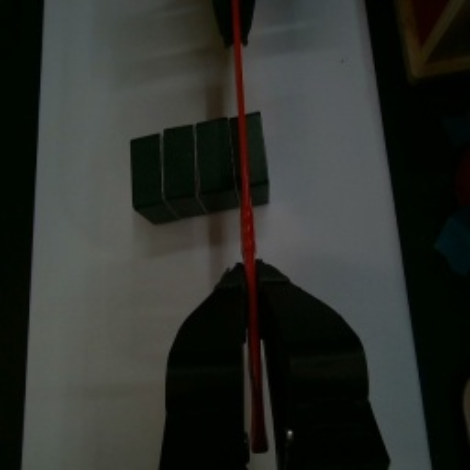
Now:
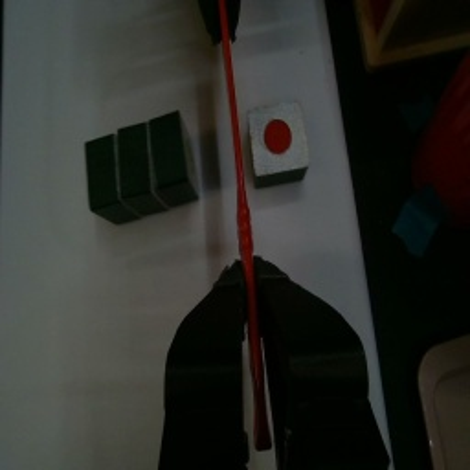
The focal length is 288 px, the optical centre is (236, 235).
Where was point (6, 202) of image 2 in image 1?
[47, 198]
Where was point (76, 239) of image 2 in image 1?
[114, 237]
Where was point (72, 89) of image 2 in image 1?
[112, 89]
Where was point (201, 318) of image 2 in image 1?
on the gripper
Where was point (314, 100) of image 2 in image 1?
[355, 109]
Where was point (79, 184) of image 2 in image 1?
[118, 183]
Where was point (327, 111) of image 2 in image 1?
[368, 121]
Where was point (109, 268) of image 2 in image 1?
[146, 268]
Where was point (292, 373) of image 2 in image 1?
on the gripper
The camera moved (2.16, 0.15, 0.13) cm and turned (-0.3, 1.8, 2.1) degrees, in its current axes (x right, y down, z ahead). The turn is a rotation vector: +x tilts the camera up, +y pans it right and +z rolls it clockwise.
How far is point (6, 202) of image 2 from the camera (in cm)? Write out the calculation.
Match in image 1: (47, 198)
Lens distortion: small, but non-square pixels can throw off triangulation
Depth: about 23.7 cm
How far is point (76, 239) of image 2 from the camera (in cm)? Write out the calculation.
Match in image 1: (114, 237)
Lens distortion: small
With the camera's turn undone = (114, 237) rotated by (0.3, -1.8, -2.1) degrees = (103, 240)
Parallax in x = 103 - 76 = 27 px
Pixels from centre = 103 - 236 = -133 px
Depth = (focal length * move right - pixels from centre * move ahead) / parallax = (288 * 2.16 - (-133) * 0.13) / 27 = (622.08 - (-17.29)) / 27 = 639.37 / 27 = 23.7 cm
